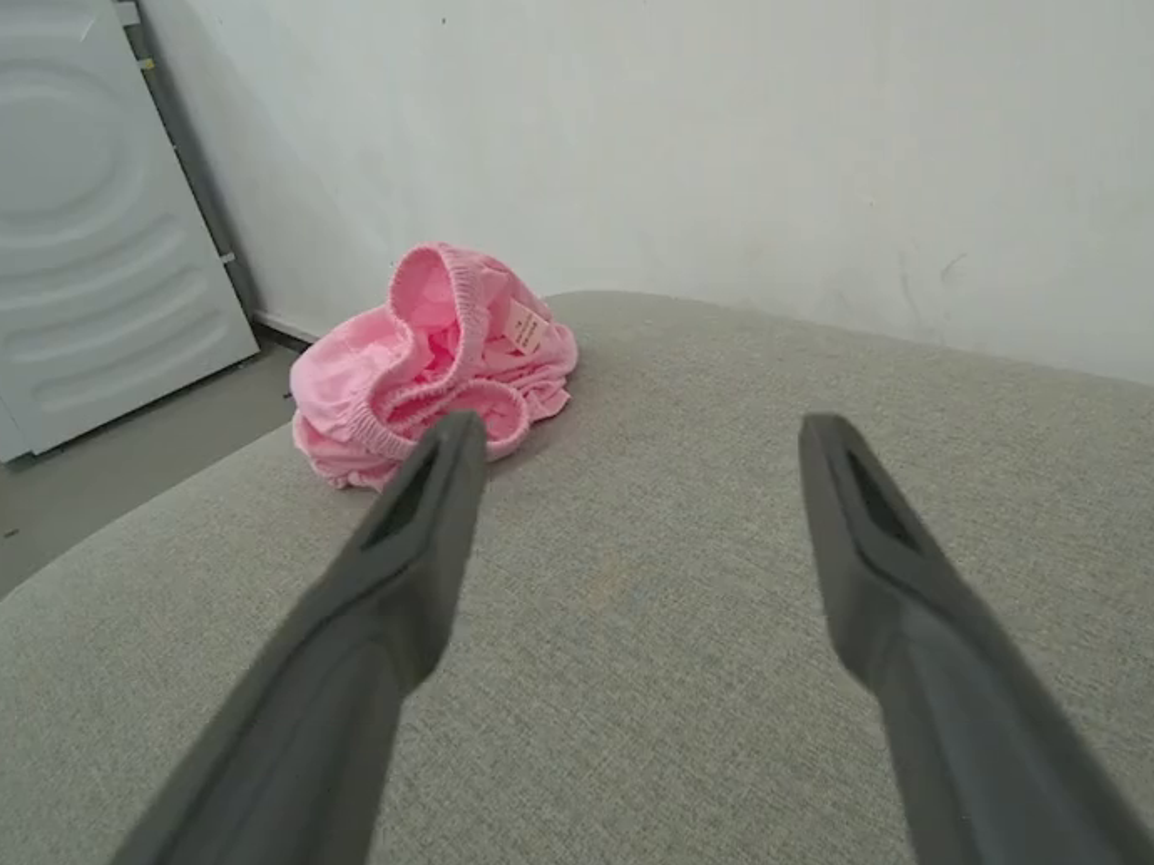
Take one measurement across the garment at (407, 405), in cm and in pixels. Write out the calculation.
Physical size ≈ 14.6 cm
Edge pixels: (330, 481), (529, 288)
Apparent size = sqrt((529 - 330)^2 + (481 - 288)^2) = 277 px
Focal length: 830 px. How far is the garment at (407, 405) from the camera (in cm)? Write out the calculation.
Distance = focal length * physical size / apparent size = 830 * 14.6 / 277 = 43.7 cm
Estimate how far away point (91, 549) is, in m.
0.467
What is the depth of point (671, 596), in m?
0.304
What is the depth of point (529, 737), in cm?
26.4
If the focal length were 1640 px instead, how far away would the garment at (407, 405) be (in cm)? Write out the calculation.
Distance = focal length * physical size / apparent size = 1640 * 14.6 / 277 = 86.4 cm
